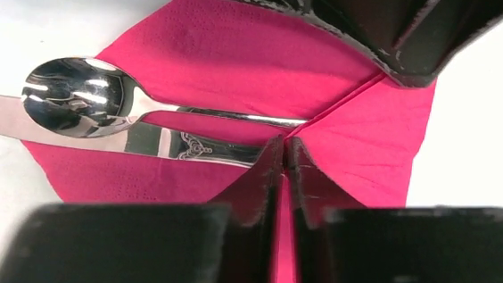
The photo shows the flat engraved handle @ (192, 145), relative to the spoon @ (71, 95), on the right.
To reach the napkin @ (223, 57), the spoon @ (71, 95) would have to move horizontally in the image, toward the right.
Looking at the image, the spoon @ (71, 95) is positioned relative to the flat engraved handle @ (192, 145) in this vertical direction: up.
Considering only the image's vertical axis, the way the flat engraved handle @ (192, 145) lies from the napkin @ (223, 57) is down.
